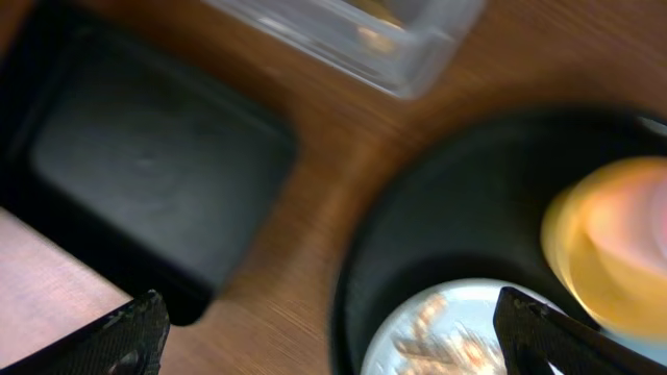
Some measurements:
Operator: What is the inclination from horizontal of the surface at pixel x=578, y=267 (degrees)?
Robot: 42
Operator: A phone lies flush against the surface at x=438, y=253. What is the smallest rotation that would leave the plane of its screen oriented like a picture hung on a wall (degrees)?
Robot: 90
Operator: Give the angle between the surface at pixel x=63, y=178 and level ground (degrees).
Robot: 0
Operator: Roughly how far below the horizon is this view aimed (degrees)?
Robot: 85
